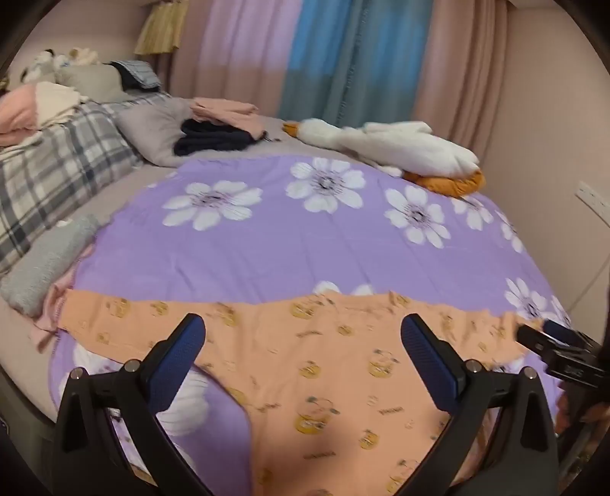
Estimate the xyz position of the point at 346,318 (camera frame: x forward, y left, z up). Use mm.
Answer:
(322, -58, -98)

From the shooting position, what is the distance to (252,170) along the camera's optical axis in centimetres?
66.4

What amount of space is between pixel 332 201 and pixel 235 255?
31.8 cm

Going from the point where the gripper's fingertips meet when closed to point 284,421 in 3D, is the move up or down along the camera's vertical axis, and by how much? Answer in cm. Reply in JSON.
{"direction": "down", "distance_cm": 14.1}

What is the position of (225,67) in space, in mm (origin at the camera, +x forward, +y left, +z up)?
(1063, 502, 1125)

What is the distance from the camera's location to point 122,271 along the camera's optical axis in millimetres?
301

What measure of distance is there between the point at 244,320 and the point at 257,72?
145.1cm

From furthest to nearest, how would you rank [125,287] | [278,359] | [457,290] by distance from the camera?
[457,290] > [125,287] > [278,359]

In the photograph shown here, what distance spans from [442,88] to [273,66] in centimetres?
109.9

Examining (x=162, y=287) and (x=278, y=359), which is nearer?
(x=278, y=359)

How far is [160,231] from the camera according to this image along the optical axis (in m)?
0.406

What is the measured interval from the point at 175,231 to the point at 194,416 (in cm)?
34.9

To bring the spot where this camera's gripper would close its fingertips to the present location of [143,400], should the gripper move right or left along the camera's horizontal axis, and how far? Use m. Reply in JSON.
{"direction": "left", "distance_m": 0.049}

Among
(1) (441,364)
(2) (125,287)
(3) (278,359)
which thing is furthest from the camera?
(2) (125,287)

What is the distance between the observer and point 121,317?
235mm

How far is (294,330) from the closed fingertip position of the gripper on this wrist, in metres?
0.177

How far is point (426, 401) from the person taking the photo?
0.220 metres

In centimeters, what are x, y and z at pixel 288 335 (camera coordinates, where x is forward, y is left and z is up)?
(28.3, 2.3, -11.0)

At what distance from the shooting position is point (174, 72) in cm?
100.3

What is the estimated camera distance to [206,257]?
374 mm

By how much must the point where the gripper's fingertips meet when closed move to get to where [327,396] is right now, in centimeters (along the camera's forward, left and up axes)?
(9.1, -2.4, -12.9)

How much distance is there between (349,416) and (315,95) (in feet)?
4.759

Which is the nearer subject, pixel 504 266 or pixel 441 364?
pixel 441 364

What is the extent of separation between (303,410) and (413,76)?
5.532ft

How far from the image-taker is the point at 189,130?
618 millimetres

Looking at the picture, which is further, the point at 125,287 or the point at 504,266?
the point at 504,266

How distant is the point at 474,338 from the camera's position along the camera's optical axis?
0.984 ft
